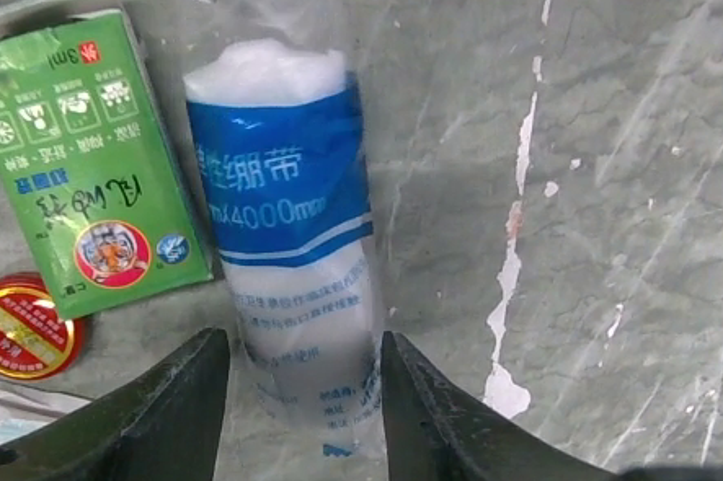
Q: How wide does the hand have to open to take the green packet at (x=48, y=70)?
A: approximately 1.3 inches
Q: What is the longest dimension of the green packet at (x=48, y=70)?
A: approximately 2.4 inches
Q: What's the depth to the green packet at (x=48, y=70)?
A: approximately 4.6 inches
